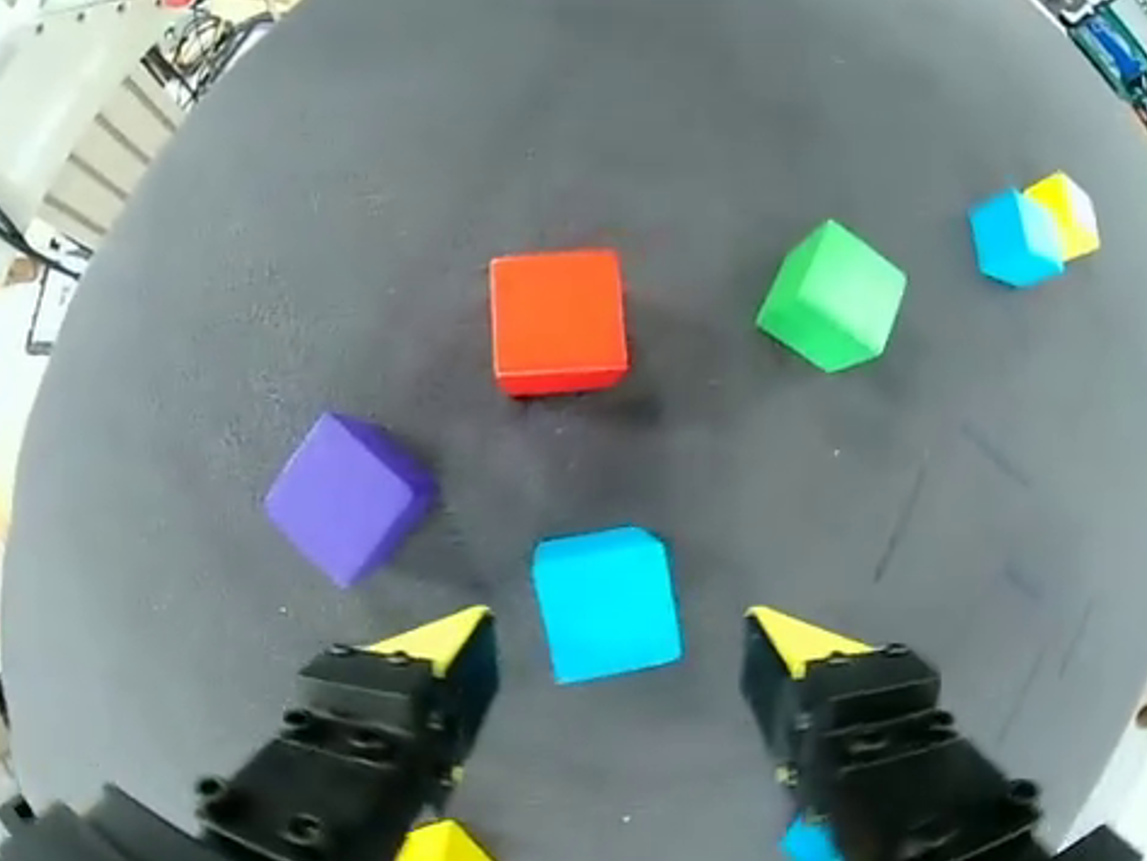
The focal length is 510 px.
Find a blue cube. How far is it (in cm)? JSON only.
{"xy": [603, 581], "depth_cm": 10.9}
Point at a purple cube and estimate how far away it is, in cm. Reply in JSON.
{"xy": [349, 497], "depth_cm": 10.0}
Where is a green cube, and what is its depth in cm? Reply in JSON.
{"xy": [833, 298], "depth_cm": 12.5}
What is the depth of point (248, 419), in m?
0.12
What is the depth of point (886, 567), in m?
0.15
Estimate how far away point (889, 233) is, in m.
0.16
